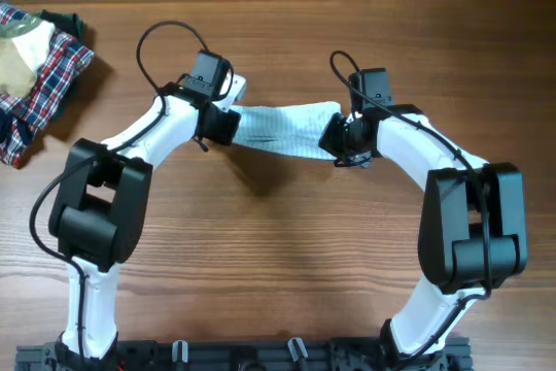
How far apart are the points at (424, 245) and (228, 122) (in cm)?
44.2
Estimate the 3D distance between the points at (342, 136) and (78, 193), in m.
0.50
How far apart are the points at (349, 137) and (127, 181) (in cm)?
44.7
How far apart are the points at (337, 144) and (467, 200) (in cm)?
35.2
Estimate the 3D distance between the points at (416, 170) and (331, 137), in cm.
28.8
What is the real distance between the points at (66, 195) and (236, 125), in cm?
40.4
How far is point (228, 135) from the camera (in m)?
0.86
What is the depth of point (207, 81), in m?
0.75
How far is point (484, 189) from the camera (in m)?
0.52
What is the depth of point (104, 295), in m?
0.60
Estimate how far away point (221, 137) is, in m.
0.86
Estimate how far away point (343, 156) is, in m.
0.86
